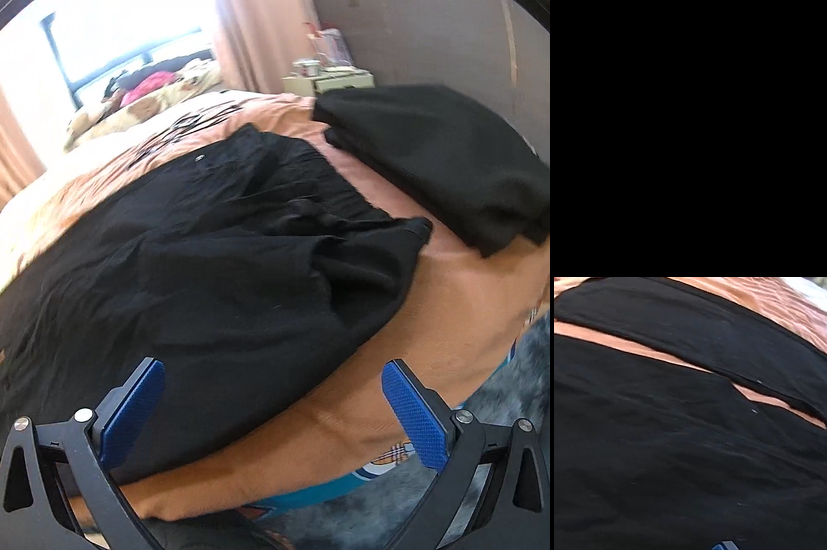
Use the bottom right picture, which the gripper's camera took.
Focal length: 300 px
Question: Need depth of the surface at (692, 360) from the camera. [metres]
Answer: approx. 0.351 metres

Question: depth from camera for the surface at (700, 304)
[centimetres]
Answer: approx. 50.8 centimetres

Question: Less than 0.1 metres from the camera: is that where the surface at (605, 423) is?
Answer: nope

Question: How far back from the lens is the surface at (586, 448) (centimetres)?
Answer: approx. 19.6 centimetres

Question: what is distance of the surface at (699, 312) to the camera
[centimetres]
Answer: approx. 48.5 centimetres

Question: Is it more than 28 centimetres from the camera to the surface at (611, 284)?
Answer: yep

